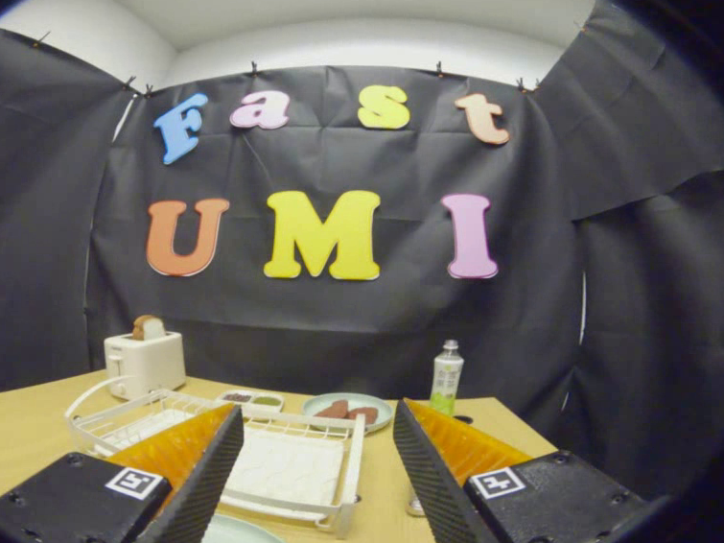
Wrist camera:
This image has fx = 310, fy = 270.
distant one of the surface at (455, 434), the small tray located at (252, 400) ... small tray located at (252, 400)
distance the toaster located at (145, 364) to the bottle located at (446, 376) (mm) ... 650
the small tray located at (252, 400) / the rack located at (313, 469) distance (mm) ... 352
closest between the surface at (464, 163) and the rack located at (313, 469) ... rack located at (313, 469)
distance the surface at (464, 163) to the surface at (455, 434) (mm) ... 1057
